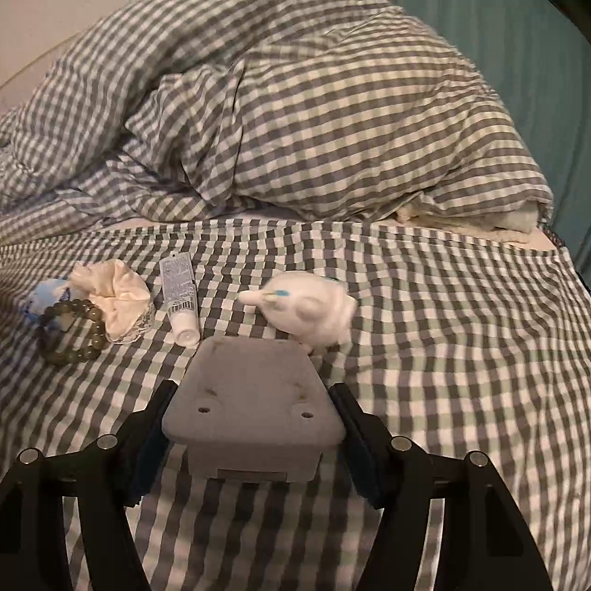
How far is it from the blue-white packet located at column 48, row 295 over to the small tube located at column 179, row 297? Use a full sentence.
Taking depth into account, the blue-white packet and the small tube are 151 mm apart.
How far is it from the cream scrunchie located at column 118, row 295 over to the white plush toy located at column 306, row 311? Use a full sentence.
Taking depth into account, the cream scrunchie and the white plush toy are 157 mm apart.
What depth would a depth sensor at the camera report for the blue-white packet? Use a full sentence.
The blue-white packet sits 240 mm from the camera.
Pick the nearer of the white plush toy and the small tube. Use a full sentence.
Depth-wise, of the white plush toy and the small tube, the nearer is the white plush toy.
Estimate the small tube's real width, not how big it looks in the image. Use a full sentence.
The breadth of the small tube is about 29 mm.
